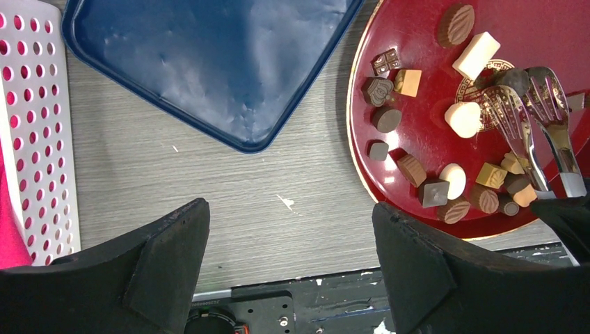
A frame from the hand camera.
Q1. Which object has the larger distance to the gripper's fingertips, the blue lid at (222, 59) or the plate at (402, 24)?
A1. the plate

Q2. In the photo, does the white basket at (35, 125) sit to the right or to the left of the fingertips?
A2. left

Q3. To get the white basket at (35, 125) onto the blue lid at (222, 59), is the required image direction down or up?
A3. up

